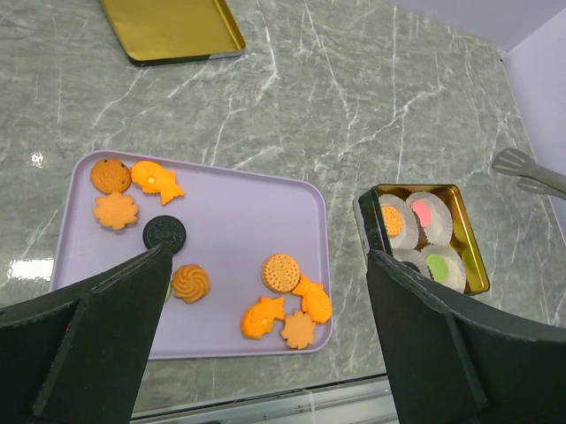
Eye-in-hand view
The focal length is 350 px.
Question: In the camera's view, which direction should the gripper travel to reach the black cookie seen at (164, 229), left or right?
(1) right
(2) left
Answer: (2)

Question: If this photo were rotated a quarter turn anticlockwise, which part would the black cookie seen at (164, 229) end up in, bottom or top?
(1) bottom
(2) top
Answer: (1)

